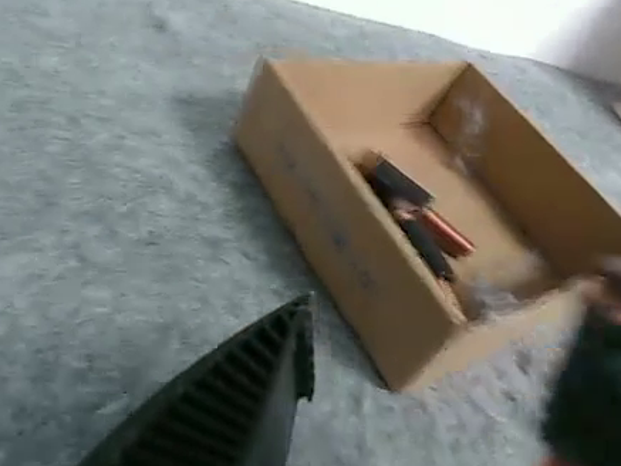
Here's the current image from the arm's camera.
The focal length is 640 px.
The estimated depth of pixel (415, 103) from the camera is 40.7 cm.
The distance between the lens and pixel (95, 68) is 34.9 cm.
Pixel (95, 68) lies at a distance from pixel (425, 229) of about 19.5 cm.
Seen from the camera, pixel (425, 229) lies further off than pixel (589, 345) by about 19.2 cm.
